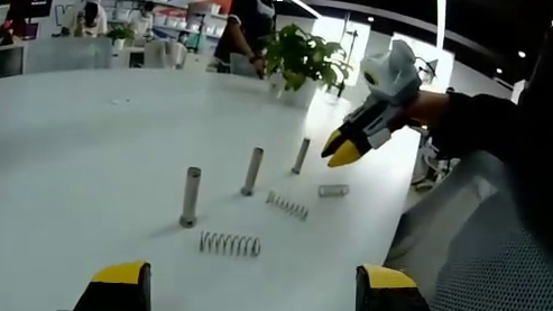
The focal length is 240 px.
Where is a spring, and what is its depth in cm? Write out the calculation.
Position in the image: (212, 243)
Edge pixels: (199, 241), (260, 247)
Size in pixels = sqrt((260 - 199)**2 + (247 - 241)**2) = 61 px
Physical size ~ 5.5 cm
Depth = focal length * physical size / size in pixels = 240 * 5.5 / 61 = 21.6 cm
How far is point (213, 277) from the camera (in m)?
0.16
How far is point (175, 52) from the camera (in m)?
2.59
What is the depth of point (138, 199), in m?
0.22
